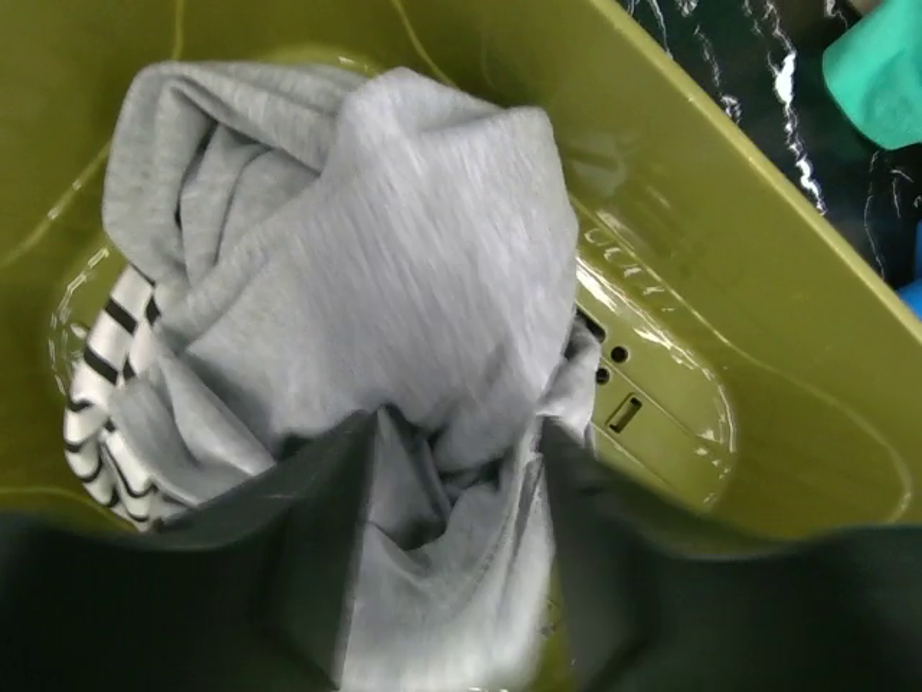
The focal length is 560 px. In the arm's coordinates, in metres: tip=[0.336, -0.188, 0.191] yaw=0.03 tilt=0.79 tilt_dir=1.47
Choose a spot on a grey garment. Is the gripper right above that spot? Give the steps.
Grey garment: pixel (363, 241)
Spot straight below the gripper: (449, 413)
Error right in the picture: about -0.025 m
Error up in the picture: about 0.049 m
Picture right, in the arm's axes = (cos(yaw), sin(yaw)) = (cos(0.03), sin(0.03)) = (1.000, 0.030)
Picture up, in the arm's axes = (-sin(yaw), cos(yaw)) = (-0.030, 1.000)
Move = error right * picture right + error up * picture up = -0.025 * (1.000, 0.030) + 0.049 * (-0.030, 1.000) = (-0.026, 0.048) m
Target = tip + move = (0.336, -0.188) + (-0.026, 0.048) = (0.310, -0.140) m
Length of the move = sqrt((-0.026)^2 + 0.048^2) = 0.055 m
Lined up (within 0.02 m)? 0.055 >= 0.02, so no
